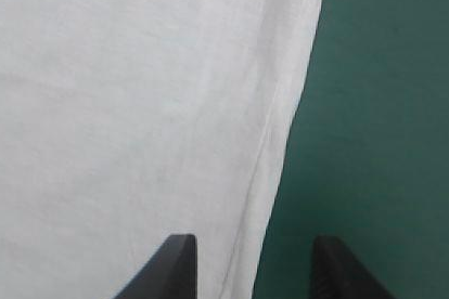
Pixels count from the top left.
> Starting from the current fingertip position, how should the arm move in the gripper frame to reach the cloth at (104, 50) in cm?
6.8 cm to the left, 2.1 cm up, 14.4 cm forward
